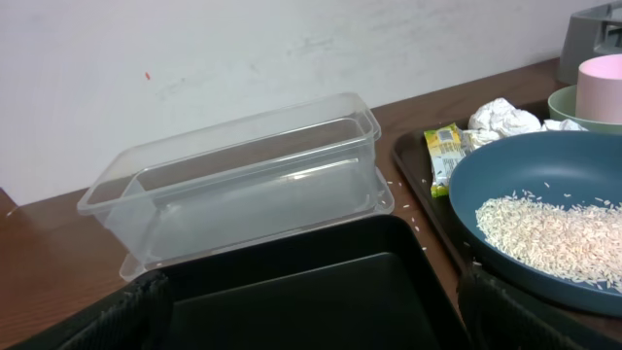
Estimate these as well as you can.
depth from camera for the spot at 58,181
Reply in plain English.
Estimated at 62.6 centimetres.
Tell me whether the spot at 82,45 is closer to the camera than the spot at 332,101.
no
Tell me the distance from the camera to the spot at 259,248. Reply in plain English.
30.3 centimetres, roughly.
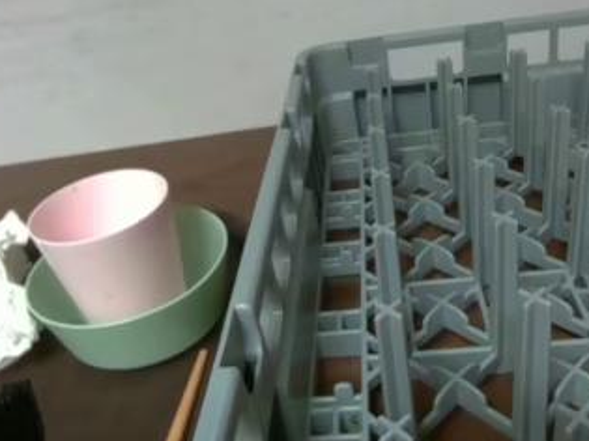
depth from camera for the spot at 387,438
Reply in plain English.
Estimated at 18.8 centimetres.
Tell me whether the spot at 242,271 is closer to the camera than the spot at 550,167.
yes
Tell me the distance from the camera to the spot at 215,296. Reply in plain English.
34.8 centimetres, roughly.
